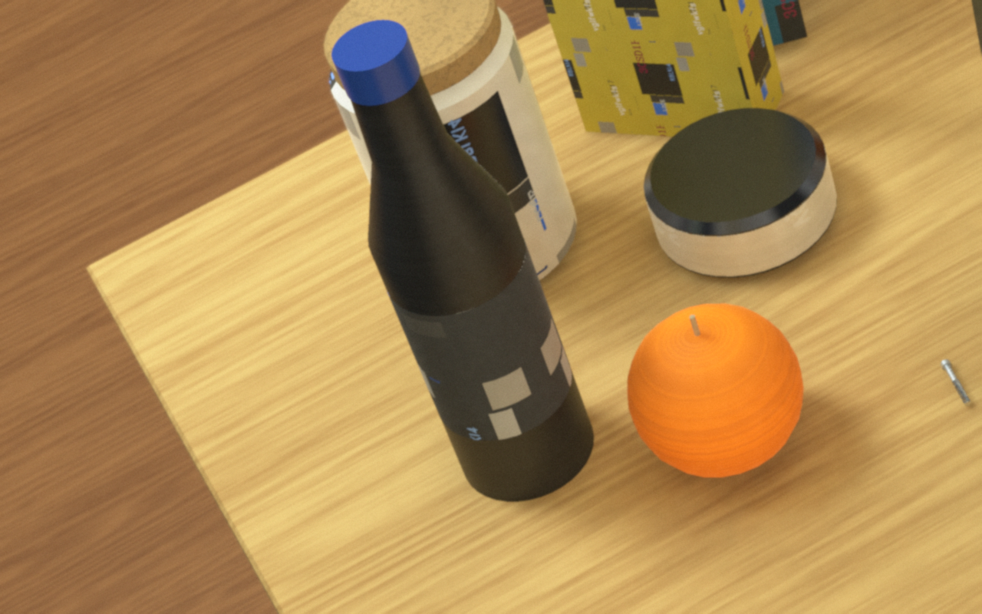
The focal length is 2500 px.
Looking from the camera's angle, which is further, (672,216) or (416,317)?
(672,216)

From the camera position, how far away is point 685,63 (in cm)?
117.9

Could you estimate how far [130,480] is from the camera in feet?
6.84

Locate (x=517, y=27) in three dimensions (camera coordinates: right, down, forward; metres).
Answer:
(0.025, -0.267, 2.387)

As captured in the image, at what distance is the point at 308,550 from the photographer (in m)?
1.09

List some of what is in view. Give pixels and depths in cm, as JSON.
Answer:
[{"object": "can", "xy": [740, 193], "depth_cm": 112.4}, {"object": "bottle", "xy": [462, 282], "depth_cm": 98.7}]

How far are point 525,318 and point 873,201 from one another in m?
0.22

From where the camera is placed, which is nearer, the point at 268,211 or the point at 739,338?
the point at 739,338

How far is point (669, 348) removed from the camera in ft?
3.35

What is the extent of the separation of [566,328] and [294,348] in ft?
0.44

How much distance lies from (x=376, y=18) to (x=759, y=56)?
0.19m

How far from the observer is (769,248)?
1.12 metres

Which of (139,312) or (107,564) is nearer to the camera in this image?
(139,312)

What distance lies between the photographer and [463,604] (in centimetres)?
104.3

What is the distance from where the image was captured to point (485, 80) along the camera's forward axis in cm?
109.0

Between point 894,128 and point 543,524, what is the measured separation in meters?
0.27

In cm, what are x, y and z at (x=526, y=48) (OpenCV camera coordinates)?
(1.9, -13.5, 130.3)

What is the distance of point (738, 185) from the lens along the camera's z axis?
112.8cm
